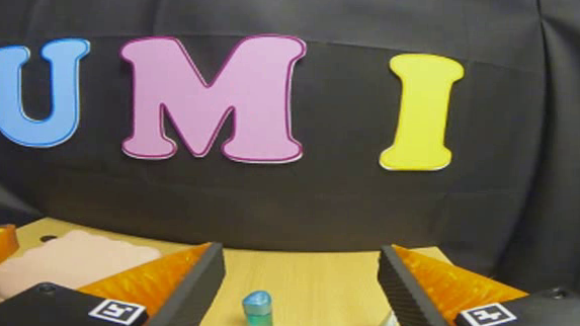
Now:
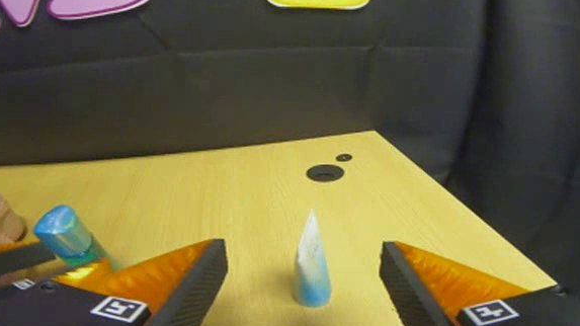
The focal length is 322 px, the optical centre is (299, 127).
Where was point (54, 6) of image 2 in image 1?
[226, 148]
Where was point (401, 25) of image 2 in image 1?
[470, 178]
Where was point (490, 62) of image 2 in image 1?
[533, 198]
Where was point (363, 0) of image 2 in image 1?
[446, 162]
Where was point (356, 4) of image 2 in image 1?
[441, 166]
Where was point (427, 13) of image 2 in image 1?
[489, 166]
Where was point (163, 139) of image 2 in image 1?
[287, 244]
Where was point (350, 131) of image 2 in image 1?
[421, 250]
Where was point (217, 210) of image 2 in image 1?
[327, 298]
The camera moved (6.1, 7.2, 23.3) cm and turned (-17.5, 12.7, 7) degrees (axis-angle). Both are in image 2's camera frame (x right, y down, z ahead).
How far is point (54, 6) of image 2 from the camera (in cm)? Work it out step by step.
Same point in image 1: (226, 148)
Lens distortion: too large to triangulate
Depth by eye ≈ 32.7 cm
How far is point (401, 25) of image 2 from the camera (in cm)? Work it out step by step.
Same point in image 1: (470, 178)
Lens distortion: too large to triangulate
Depth by eye ≈ 50.6 cm
